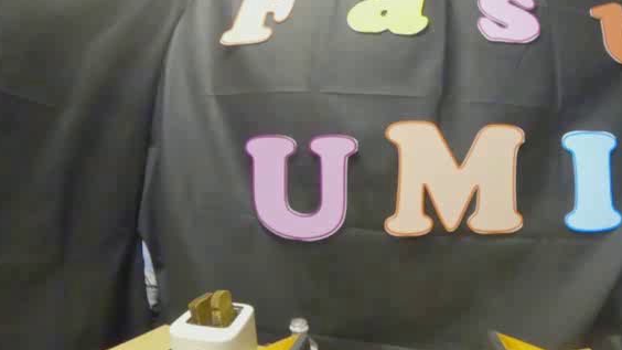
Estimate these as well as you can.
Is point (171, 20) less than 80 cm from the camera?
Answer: No.
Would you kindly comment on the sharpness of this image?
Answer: The image is a little soft, with some blur and compression, but the large letters are easy to read.
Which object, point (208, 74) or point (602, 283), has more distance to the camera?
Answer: Point (208, 74).
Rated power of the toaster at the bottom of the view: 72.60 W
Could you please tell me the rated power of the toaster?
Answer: The toaster's rated power is 72.60 W.
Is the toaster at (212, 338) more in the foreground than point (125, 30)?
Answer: Yes.
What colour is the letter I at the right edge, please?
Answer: Light blue with a darker blue edge.
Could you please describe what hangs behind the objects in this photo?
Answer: A dark, slightly creased cloth hangs as a backdrop.
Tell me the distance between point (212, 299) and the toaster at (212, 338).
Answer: ~11.8 cm.
